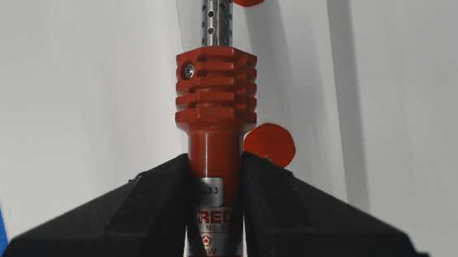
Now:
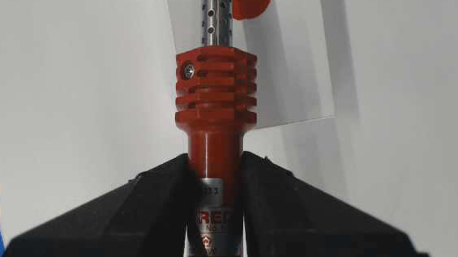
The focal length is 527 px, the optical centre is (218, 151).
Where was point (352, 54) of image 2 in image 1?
[369, 192]
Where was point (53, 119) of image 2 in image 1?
hidden
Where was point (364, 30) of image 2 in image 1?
[382, 170]
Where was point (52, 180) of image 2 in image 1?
out of view
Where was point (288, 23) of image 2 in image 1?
[312, 175]
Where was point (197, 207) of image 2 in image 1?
moved
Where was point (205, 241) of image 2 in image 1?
moved
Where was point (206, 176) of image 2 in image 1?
moved
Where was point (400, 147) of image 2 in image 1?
out of view
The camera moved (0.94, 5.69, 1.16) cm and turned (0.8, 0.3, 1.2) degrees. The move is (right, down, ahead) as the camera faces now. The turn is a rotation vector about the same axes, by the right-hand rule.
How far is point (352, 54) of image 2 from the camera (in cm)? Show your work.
In image 1: (369, 192)
Lens distortion: small
With the camera's turn undone = (369, 192) rotated by (-0.8, -0.3, -1.2) degrees = (367, 196)
Disparity in y = 196 - 54 = 142 px
Pixels from centre = 196 - 151 = 45 px
Depth = (focal length × move down - pixels from centre × move ahead) / disparity = (527 × 5.69 - 45 × 1.16) / 142 = (2998.63 - 52.2) / 142 = 2946.43 / 142 = 20.7 cm
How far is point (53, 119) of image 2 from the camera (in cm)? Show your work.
In image 1: hidden, so can't triangulate
Estimated depth ≈ 20.8 cm
